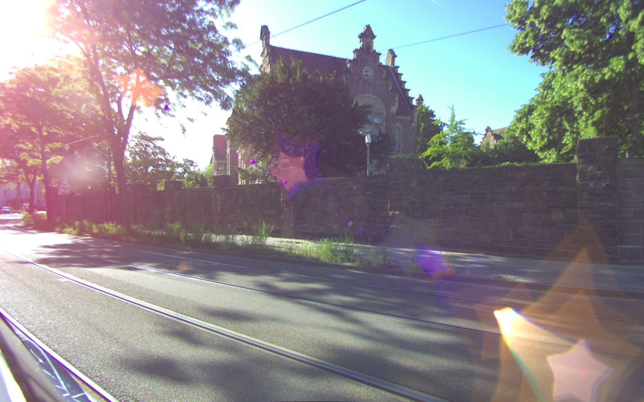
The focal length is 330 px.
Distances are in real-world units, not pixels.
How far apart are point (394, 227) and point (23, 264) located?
1043cm

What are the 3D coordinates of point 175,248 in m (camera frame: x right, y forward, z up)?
(-5.01, 11.85, -1.67)

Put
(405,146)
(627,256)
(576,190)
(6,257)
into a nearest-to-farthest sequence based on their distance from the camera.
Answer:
(627,256)
(576,190)
(6,257)
(405,146)

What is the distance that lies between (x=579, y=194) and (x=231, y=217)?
42.3 ft

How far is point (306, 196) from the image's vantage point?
42.4 ft

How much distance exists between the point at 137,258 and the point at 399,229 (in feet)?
26.5

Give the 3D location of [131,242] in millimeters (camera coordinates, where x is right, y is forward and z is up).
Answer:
(-7758, 14034, -1744)

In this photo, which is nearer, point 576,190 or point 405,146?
point 576,190

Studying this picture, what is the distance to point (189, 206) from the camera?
18045mm

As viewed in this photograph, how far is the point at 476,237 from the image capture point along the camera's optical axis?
9.17 m

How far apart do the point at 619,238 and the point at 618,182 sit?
119 cm

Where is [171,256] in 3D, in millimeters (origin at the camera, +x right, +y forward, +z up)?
(-4640, 10683, -1749)

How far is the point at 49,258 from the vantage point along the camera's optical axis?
10.2 m

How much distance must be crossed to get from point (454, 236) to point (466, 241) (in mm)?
340

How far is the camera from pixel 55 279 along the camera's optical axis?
704cm

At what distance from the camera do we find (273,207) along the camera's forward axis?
553 inches

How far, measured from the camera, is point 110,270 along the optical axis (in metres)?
8.17

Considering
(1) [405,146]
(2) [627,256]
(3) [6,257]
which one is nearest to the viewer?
(2) [627,256]

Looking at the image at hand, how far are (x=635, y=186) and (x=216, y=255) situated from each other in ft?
35.0

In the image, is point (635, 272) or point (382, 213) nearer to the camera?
point (635, 272)

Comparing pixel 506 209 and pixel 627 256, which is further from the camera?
pixel 506 209

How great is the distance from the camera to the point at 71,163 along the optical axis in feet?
119

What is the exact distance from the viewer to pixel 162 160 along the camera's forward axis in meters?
47.2
